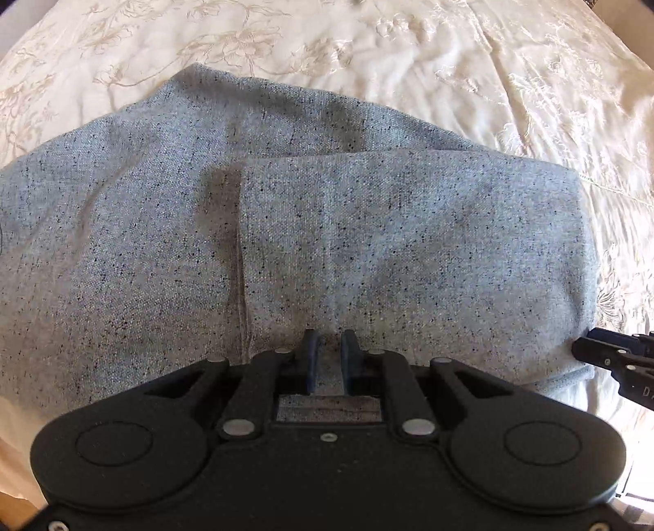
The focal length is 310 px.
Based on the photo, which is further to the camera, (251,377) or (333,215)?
(333,215)

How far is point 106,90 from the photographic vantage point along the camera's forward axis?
18.3cm

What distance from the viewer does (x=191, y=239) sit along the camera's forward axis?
157mm

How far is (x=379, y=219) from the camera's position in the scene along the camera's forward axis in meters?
0.160

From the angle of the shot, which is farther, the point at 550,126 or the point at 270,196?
the point at 550,126

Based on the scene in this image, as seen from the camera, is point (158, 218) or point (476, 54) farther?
point (476, 54)

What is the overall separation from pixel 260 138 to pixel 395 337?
145 mm

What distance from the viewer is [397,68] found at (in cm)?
22.6

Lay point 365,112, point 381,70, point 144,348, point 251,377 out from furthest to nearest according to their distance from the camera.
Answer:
point 381,70, point 365,112, point 144,348, point 251,377

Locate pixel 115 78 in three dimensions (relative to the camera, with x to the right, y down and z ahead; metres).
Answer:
(-0.204, -0.181, 0.187)

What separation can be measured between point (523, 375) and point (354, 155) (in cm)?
16.7

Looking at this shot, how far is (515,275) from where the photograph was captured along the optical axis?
0.169 meters

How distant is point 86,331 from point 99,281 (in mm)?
33

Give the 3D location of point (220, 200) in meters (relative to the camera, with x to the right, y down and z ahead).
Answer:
(-0.064, -0.041, 0.164)

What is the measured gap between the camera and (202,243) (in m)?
0.157

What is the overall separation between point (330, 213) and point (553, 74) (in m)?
0.452

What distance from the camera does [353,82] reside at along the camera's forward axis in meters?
0.209

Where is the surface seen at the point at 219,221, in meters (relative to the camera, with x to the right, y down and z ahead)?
(-0.063, -0.028, 0.161)

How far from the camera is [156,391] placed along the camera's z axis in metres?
0.074

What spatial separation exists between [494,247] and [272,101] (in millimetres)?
173

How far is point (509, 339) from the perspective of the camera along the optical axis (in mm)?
159

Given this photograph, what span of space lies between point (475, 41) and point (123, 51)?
0.406m

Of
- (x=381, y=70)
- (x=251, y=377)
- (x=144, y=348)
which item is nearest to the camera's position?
(x=251, y=377)
